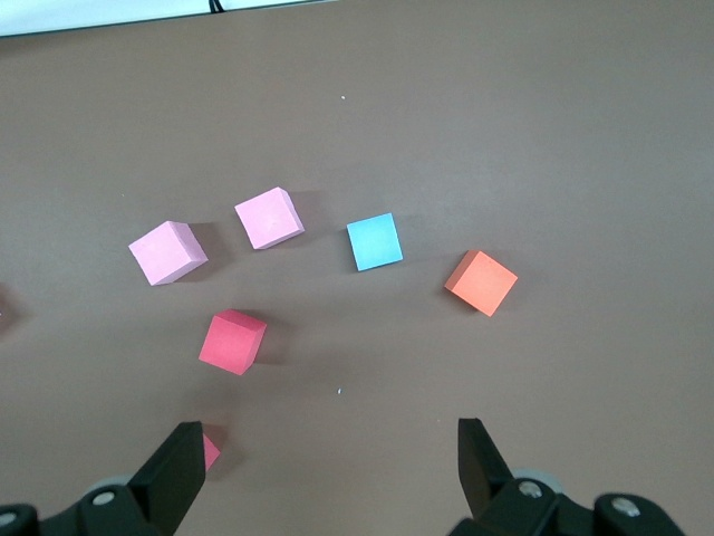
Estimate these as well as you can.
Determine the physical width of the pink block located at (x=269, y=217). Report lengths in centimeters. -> Approximately 7 centimeters
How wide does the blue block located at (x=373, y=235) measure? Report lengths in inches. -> Approximately 2 inches
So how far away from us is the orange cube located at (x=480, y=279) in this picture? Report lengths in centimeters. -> Approximately 53 centimeters
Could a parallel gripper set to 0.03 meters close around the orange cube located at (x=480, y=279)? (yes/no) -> No
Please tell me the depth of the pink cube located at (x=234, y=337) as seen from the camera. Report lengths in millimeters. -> Approximately 552 millimeters
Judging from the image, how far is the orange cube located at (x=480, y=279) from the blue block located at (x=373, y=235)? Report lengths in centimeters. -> Approximately 14 centimeters
